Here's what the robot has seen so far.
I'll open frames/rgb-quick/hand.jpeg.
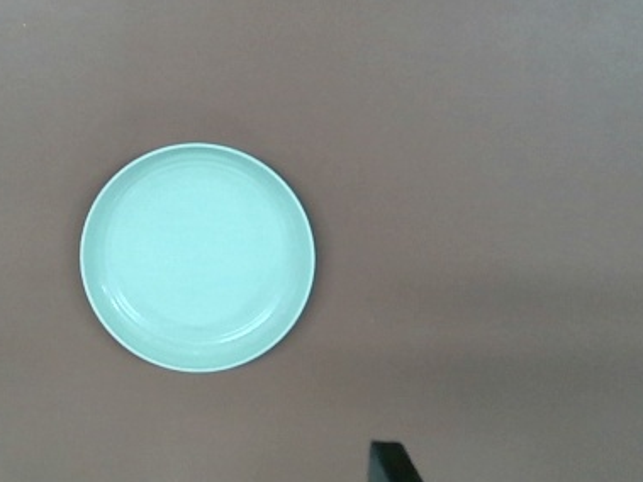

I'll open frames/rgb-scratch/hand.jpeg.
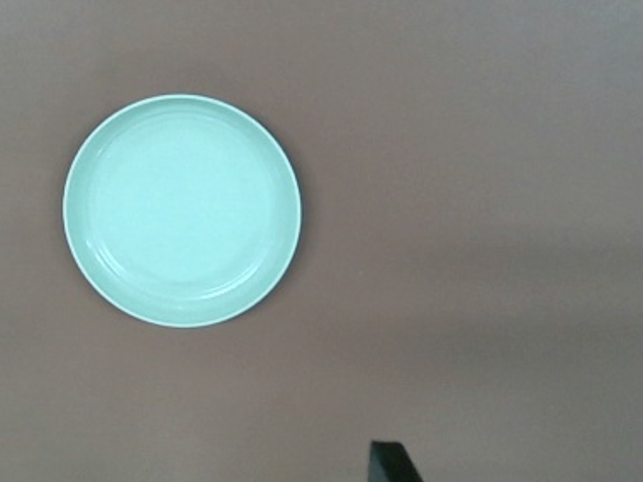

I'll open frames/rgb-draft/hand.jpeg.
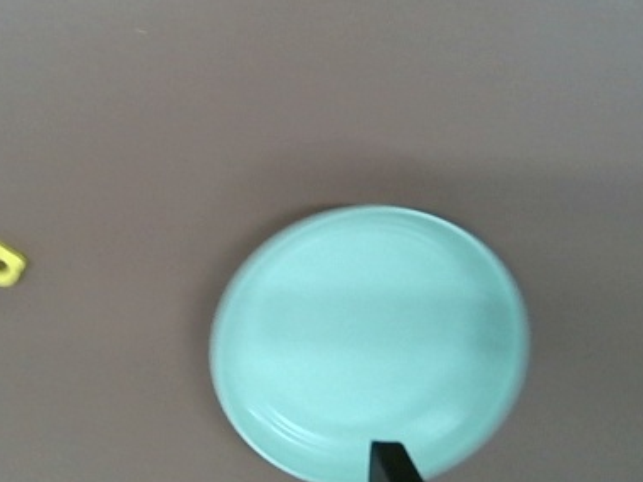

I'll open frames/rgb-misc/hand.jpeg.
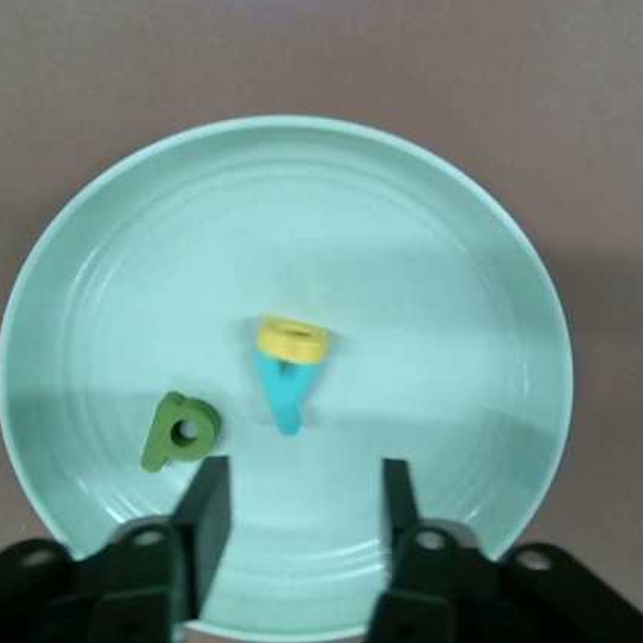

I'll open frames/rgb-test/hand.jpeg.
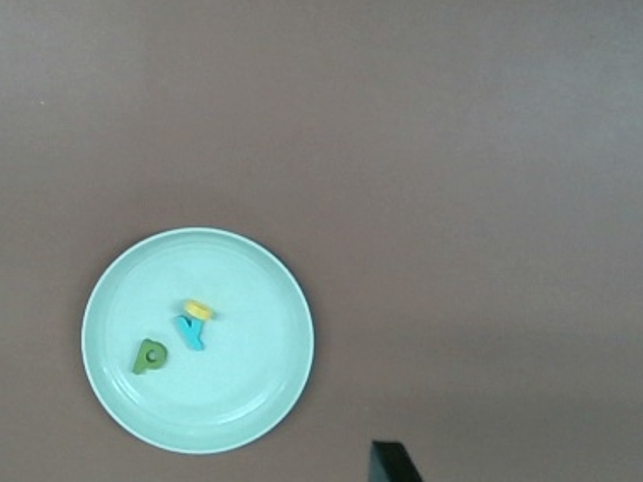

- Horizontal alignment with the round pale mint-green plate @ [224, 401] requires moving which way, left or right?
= right
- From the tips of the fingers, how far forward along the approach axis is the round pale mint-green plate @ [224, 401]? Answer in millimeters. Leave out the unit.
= 406
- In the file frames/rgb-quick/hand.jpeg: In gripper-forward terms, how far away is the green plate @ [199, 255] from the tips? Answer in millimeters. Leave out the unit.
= 410
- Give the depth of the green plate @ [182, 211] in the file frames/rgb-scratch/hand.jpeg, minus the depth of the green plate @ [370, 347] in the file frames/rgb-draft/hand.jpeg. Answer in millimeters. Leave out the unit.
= 129
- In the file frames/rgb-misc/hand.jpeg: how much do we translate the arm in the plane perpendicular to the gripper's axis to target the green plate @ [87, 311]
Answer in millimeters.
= 80 to the left / 44 up
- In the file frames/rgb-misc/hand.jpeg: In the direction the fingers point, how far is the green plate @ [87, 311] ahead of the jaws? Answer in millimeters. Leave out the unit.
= 49
